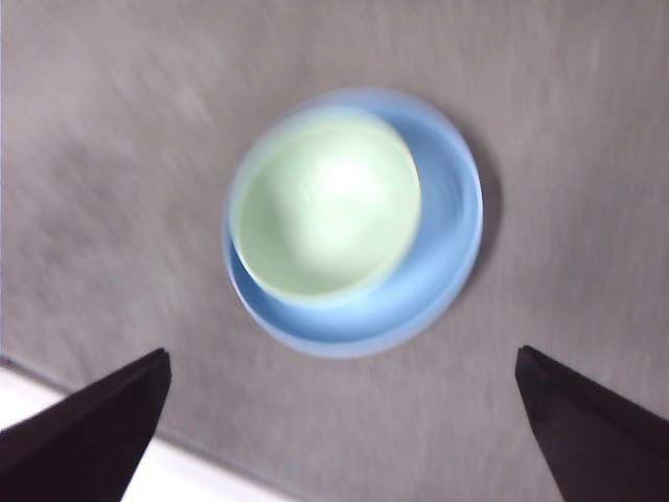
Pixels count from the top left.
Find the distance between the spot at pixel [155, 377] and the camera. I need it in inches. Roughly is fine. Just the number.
4

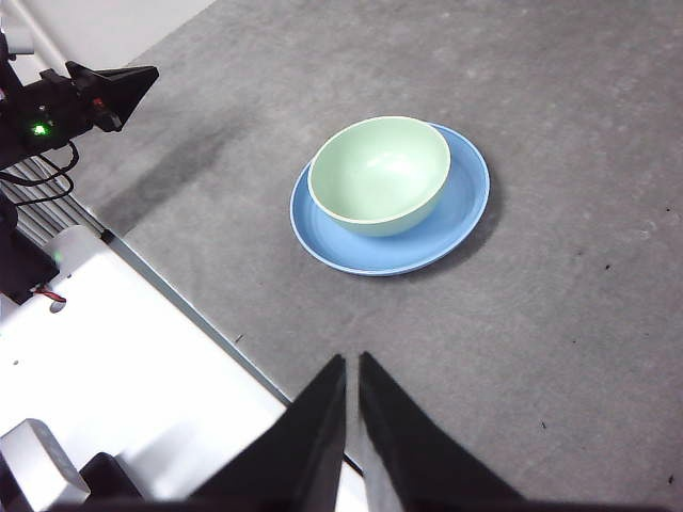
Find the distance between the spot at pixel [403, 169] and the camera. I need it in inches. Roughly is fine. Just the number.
19

